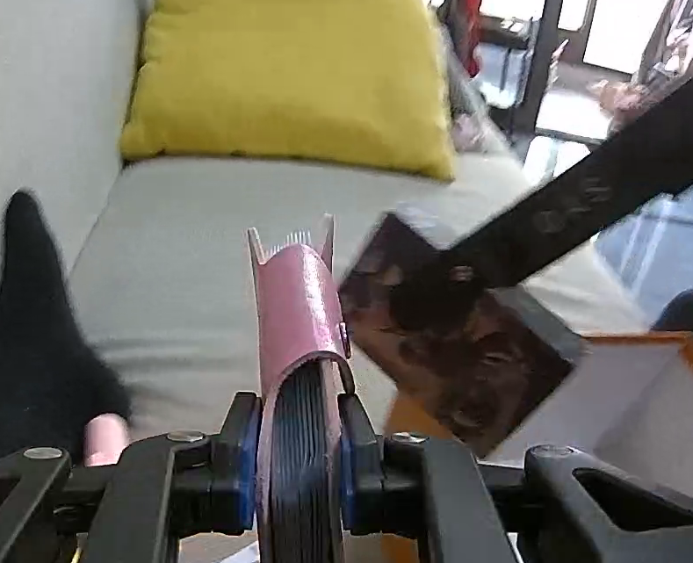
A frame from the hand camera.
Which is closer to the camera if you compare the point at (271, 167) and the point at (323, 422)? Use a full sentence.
Depth-wise, of the point at (271, 167) and the point at (323, 422), the nearer is the point at (323, 422).
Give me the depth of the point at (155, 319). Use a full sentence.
The image puts the point at (155, 319) at a depth of 516 millimeters.
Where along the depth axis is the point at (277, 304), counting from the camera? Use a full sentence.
Looking through the camera, the point at (277, 304) is about 143 millimeters away.
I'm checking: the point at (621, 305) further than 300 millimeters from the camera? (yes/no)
Yes
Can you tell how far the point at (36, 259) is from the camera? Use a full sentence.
In this image, the depth of the point at (36, 259) is roughly 438 millimeters.
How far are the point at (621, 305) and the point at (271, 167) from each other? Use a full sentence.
The actual distance between the point at (621, 305) and the point at (271, 167) is close to 447 millimeters.
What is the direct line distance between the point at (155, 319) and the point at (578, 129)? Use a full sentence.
The point at (155, 319) and the point at (578, 129) sit about 2709 millimeters from each other.
